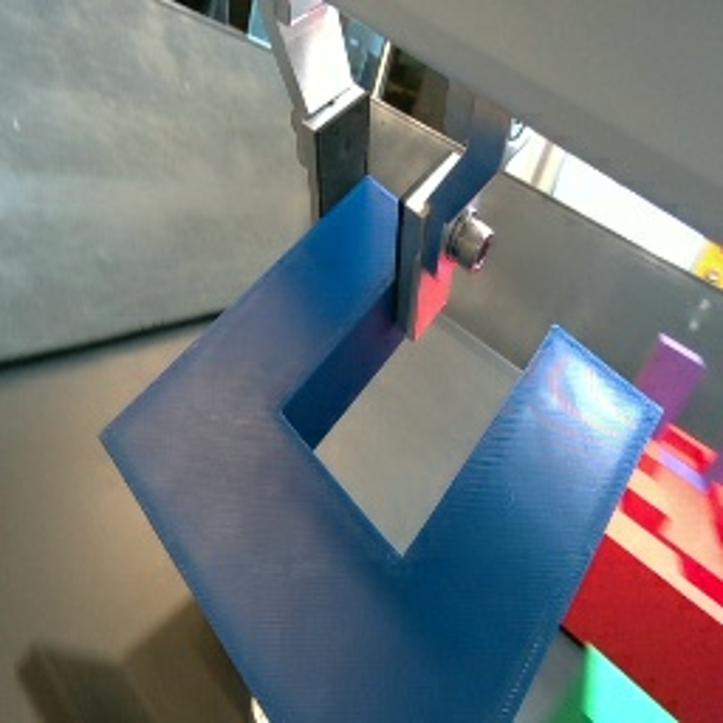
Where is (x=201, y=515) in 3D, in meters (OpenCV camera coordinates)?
(-0.050, 0.038, 0.144)

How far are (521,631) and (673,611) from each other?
147mm

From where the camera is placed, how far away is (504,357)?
0.53 metres

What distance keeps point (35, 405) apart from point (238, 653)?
0.552 feet

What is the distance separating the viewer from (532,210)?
511mm

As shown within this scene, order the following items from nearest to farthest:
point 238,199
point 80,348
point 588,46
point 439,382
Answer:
point 588,46, point 80,348, point 238,199, point 439,382

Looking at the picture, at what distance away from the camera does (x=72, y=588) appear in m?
0.17

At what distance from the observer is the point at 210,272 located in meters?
0.35

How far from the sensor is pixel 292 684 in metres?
0.12

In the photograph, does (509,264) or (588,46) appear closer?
(588,46)

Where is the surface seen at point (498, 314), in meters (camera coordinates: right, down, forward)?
(0.175, -0.042, 0.532)

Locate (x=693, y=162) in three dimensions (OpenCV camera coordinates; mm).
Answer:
(61, -27, 78)

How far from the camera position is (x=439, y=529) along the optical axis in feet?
0.46

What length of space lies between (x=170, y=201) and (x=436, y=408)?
0.25 metres

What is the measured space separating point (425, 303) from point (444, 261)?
0.02 metres

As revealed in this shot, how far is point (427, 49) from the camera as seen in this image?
108 millimetres

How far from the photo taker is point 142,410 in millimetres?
161

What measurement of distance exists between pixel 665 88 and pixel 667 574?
210 millimetres

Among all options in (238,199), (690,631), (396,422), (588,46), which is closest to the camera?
(588,46)

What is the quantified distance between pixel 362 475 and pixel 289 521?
0.471ft

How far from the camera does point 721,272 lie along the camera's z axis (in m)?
0.59

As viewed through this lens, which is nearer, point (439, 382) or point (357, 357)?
point (357, 357)

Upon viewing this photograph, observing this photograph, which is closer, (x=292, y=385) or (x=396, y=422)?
(x=292, y=385)
